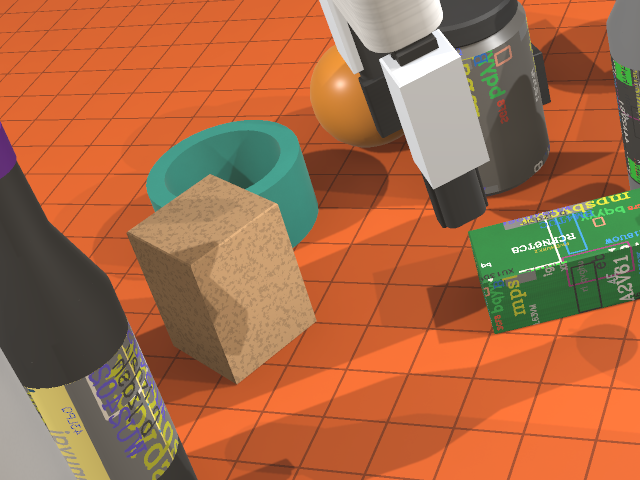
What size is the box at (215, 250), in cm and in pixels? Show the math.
Physical size ≈ 10.7 cm
Endpoints: (189, 188), (262, 363)
Size in pixels = sqrt((262 - 189)^2 + (363 - 188)^2) = 190 px
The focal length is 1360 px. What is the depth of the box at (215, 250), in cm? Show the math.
Distance = focal length * physical size / size in pixels = 1360 * 10.7 / 190 = 76.6 cm
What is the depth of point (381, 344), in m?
0.75
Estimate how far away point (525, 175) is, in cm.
82.7
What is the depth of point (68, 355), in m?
0.59
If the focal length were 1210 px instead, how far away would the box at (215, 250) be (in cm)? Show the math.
Distance = focal length * physical size / size in pixels = 1210 * 10.7 / 190 = 68.1 cm
